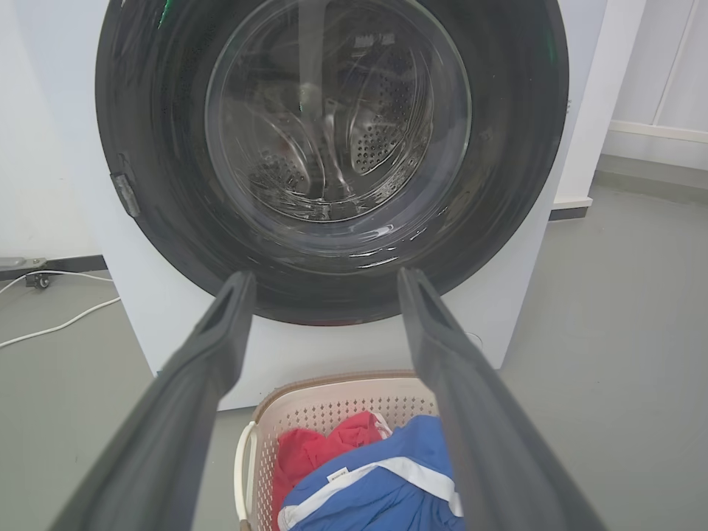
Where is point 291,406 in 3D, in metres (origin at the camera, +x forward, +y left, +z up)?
(0.527, 0.091, -0.205)

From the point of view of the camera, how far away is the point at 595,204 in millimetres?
1359

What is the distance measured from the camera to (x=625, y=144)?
5.304 feet

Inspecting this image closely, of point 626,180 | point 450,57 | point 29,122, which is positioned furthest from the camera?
point 626,180

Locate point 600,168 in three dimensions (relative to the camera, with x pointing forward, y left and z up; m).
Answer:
(1.521, -1.040, 0.410)

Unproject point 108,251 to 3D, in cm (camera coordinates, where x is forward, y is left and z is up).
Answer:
(43.0, 30.2, 1.7)

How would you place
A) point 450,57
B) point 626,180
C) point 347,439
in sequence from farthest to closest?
point 626,180
point 347,439
point 450,57

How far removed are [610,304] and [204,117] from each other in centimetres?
97.4

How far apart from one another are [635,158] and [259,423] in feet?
6.364

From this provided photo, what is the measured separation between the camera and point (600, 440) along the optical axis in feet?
1.981

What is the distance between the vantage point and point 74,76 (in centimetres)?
32.7

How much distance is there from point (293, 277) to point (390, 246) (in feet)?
0.442

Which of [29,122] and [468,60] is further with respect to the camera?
[29,122]

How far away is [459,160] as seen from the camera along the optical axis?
448 millimetres

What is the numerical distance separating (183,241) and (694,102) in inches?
77.27

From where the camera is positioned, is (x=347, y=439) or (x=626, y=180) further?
(x=626, y=180)

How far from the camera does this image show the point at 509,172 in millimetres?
427

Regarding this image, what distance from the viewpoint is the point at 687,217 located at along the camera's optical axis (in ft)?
4.106

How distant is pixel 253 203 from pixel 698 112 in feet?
6.157

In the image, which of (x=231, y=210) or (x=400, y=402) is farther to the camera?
(x=400, y=402)

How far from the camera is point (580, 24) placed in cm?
38.4

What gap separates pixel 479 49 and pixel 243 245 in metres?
0.339

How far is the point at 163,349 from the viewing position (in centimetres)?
52.5
